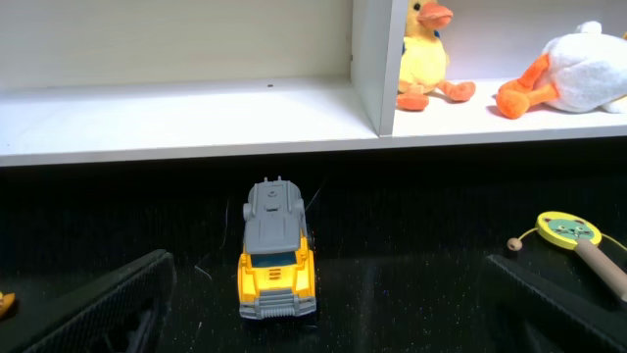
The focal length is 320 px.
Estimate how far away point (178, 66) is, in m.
0.443
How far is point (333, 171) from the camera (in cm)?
42.9
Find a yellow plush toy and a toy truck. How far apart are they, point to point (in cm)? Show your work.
Yellow plush toy: at (425, 58), depth ≈ 34.7 cm
Toy truck: at (275, 266), depth ≈ 22.7 cm
Gap in the image plane ≈ 24.7 cm
Depth gap = 34.7 - 22.7 = 12.0 cm
Distance = √(gap in the image plane² + depth gap²) = √(24.7² + 12.0²) = 27.5 cm
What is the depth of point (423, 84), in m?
0.353
